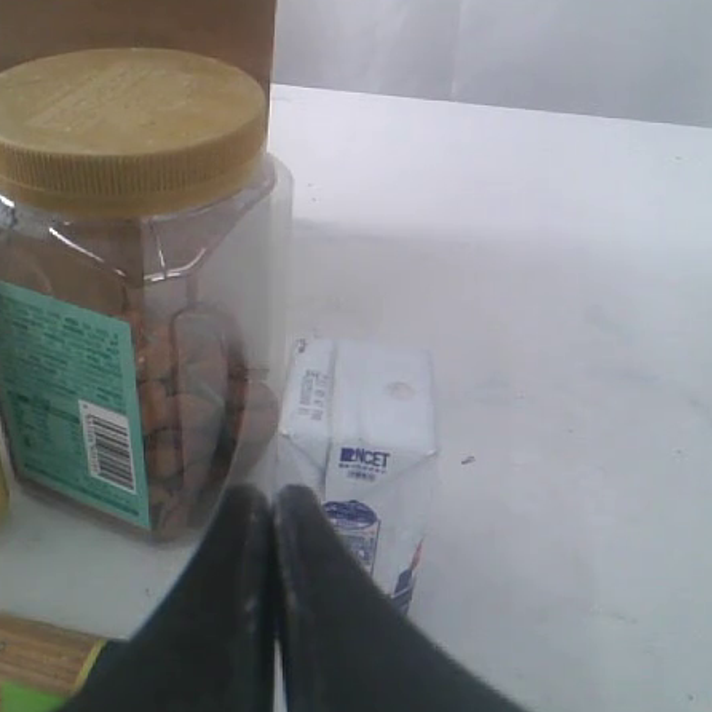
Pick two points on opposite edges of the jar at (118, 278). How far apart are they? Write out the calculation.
Real span: about 17.5 cm
Opposite edges: (106, 513), (130, 49)
Apparent span = sqrt((130 - 106)^2 + (513 - 49)^2) = 465 px
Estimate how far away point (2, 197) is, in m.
0.242
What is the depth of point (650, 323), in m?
0.437
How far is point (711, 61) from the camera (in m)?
0.683
